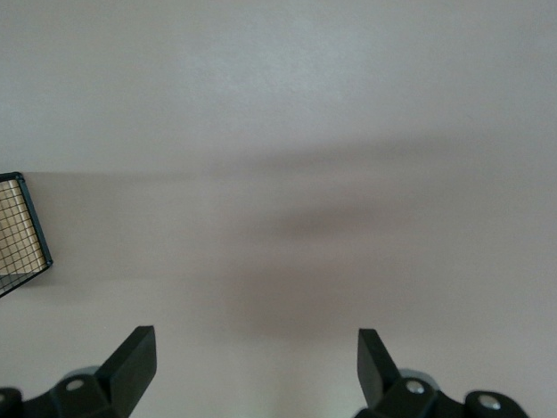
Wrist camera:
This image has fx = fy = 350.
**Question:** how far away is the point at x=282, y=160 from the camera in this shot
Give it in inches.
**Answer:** 19.2 in

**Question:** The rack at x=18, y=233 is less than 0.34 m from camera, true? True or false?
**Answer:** False

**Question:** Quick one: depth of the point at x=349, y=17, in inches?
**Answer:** 16.9 in

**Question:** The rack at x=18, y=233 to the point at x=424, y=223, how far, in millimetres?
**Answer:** 604 mm

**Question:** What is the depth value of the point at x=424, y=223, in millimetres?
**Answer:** 498 mm

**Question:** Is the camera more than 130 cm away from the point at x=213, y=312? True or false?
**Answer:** False

